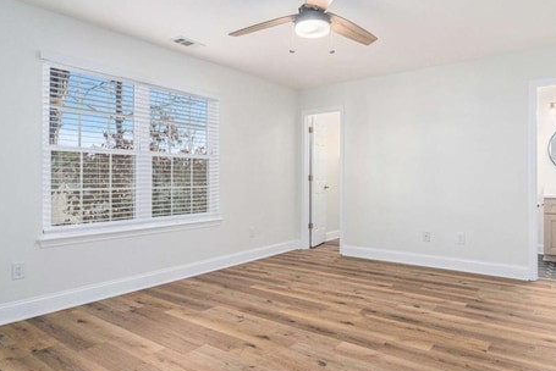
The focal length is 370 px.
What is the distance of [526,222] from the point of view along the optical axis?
3919mm

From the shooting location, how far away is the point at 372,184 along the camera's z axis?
5180 millimetres

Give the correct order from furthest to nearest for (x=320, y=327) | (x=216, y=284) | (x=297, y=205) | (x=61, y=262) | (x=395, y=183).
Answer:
(x=297, y=205) → (x=395, y=183) → (x=216, y=284) → (x=61, y=262) → (x=320, y=327)

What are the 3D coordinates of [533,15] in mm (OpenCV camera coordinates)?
(2205, -1468, 3097)

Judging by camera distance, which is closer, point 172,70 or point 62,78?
point 62,78

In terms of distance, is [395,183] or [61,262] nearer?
[61,262]

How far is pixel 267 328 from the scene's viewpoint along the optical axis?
2.76 meters

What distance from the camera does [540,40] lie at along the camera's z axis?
3.67 meters

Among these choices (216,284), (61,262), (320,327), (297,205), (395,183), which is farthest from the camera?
(297,205)

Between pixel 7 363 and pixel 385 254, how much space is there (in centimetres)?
410

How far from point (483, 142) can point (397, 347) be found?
2957mm

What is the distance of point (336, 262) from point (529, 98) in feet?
9.82

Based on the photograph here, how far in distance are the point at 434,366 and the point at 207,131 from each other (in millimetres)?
3604

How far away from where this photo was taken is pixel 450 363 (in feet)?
6.94

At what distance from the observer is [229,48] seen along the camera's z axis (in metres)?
4.14

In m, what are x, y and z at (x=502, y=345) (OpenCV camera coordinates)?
(1.49, 1.07, 2.32)

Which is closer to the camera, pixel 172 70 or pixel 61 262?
pixel 61 262

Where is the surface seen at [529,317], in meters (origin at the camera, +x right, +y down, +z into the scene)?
(2.02, 1.06, 2.79)

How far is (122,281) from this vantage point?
12.4ft

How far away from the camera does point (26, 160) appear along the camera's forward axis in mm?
3196

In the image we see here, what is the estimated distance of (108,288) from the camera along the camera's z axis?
3.66 metres

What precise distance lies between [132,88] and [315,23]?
2.16 meters

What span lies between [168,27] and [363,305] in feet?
10.2
